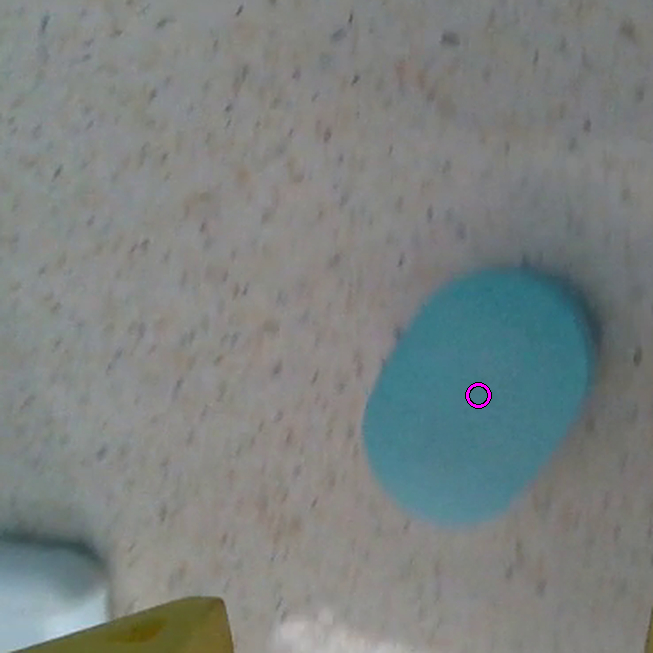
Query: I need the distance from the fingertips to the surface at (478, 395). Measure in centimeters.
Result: 6.0
